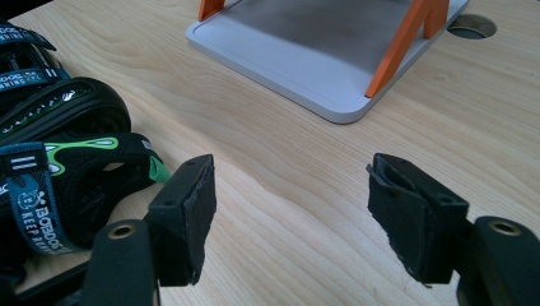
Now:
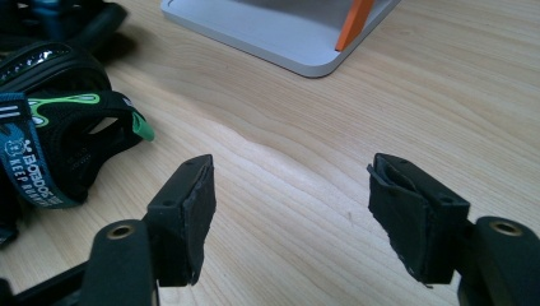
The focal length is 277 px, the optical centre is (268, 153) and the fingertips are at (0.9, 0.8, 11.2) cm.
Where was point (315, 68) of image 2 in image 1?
[343, 115]
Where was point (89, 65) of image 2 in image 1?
[111, 104]
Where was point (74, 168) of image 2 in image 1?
[87, 209]
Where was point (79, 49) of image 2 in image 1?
[102, 86]
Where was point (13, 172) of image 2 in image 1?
[24, 226]
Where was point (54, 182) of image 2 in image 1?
[64, 233]
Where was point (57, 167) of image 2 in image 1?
[69, 218]
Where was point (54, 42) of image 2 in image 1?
[77, 81]
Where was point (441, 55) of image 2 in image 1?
[479, 107]
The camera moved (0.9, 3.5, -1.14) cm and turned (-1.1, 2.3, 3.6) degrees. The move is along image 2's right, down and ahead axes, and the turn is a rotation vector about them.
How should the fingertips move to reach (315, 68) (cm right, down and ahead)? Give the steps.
In image 1: (343, 115)
Lens distortion: small
Without the rotation = (343, 115) rotated by (1.1, -2.3, -3.6) degrees = (329, 106)
Shift in y = 106 - 68 = 38 px
Pixels from centre = 106 - 153 = -47 px
Depth = (focal length * move down - pixels from centre * move ahead) / shift = (277 * 3.5 - (-47) * (-1.14)) / 38 = (969.5 - 53.58) / 38 = 915.92 / 38 = 24.1 cm
Right of the camera = (x - centre x) * depth / focal length = (315 - 268) * 24.1 / 277 = 4.1 cm
Down from the camera = (y - centre y) * depth / focal length = (68 - 153) * 24.1 / 277 = -7.4 cm
From the fingertips = (right, down, depth) - fingertips = (4.1, -7.4, 24.1) - (0.9, 0.8, 11.2) = (3.2, -8.2, 12.9) cm
Would closing now pinch that exact spot? no
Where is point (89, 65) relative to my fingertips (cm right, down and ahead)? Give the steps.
In image 1: (111, 104)
Lens distortion: small
Without the rotation = (111, 104) rotated by (1.1, -2.3, -3.6) degrees = (92, 108)
Shift in y = 108 - 65 = 43 px
Pixels from centre = 108 - 153 = -45 px
Depth = (focal length * move down - pixels from centre * move ahead) / shift = (277 * 3.5 - (-45) * (-1.14)) / 43 = (969.5 - 51.3) / 43 = 918.2 / 43 = 21.4 cm
Right of the camera ~ -14.0 cm
Down from the camera ~ -6.9 cm
From the fingertips = (right, down, depth) - fingertips = (-14.0, -6.9, 21.4) - (0.9, 0.8, 11.2) = (-14.9, -7.7, 10.2) cm
Would closing now pinch that exact spot? no
